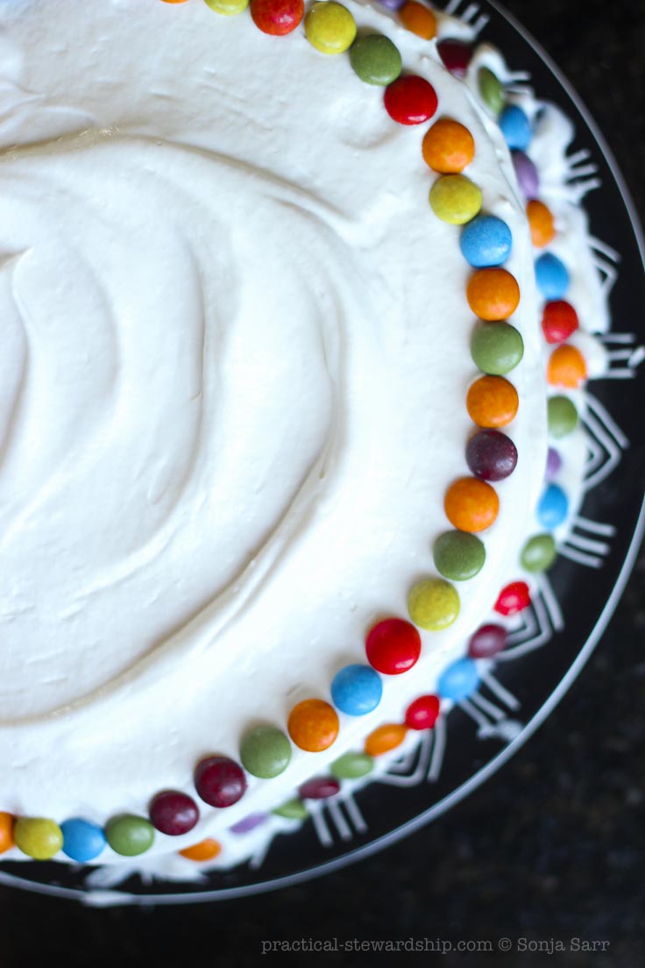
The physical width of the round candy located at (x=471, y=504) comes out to 0.5 inches.
